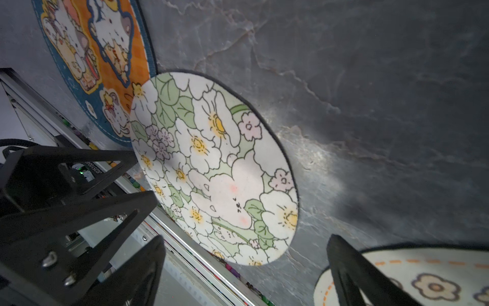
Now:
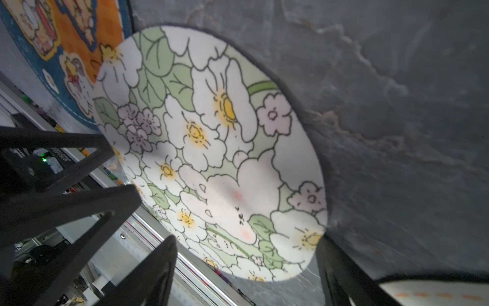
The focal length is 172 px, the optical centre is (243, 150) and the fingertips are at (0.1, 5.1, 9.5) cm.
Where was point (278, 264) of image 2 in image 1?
[270, 242]
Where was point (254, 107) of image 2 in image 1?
[236, 122]
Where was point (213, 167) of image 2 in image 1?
[213, 169]
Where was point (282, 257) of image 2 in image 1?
[272, 234]
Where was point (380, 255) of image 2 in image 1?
[347, 233]
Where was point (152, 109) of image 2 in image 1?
[167, 128]
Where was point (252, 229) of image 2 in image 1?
[248, 213]
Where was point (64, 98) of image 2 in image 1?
[100, 122]
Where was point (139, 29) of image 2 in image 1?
[160, 72]
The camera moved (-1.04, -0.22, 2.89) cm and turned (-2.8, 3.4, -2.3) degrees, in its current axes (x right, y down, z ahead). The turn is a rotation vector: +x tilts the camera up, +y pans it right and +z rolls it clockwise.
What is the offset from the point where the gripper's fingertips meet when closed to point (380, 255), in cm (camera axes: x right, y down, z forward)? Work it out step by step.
Same point in image 1: (347, 233)
Lens distortion: small
Corrected for the turn = (347, 233) rotated by (2.8, -3.4, 2.3) degrees = (328, 224)
Parallax in x = 328 − 380 = -52 px
Pixels from centre = 328 − 243 = 85 px
Depth = (focal length × move right − pixels from centre × move ahead) ÷ parallax = (172 × (-1.04) − 85 × 2.89) ÷ (-52) = (-178.88 − 245.65) ÷ (-52) = -424.53 ÷ (-52) = 8.2 cm
Right of the camera ≈ 6.5 cm
Down from the camera ≈ 4.7 cm
From the fingertips = (right, down, depth) − fingertips = (6.5, 4.7, 8.2) − (0.1, 5.1, 9.5) = (6.4, -0.4, -1.3) cm
Between the fingers? no
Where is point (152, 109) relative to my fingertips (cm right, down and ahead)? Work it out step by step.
Same point in image 1: (167, 128)
Lens distortion: small
Corrected for the turn = (167, 128) rotated by (2.8, -3.4, 2.3) degrees = (155, 115)
Parallax in y = 115 − 109 = 6 px, too small to triangulate
Depth ≈ 10.5 cm
Right of the camera = (x − centre x) × depth ÷ focal length = (152 − 243) × 10.5 ÷ 172 = -5.6 cm
Down from the camera = (y − centre y) × depth ÷ focal length = (109 − 150) × 10.5 ÷ 172 = -2.5 cm
From the fingertips = (right, down, depth) − fingertips = (-5.6, -2.5, 10.5) − (0.1, 5.1, 9.5) = (-5.7, -7.6, 1.0) cm
Between the fingers? no
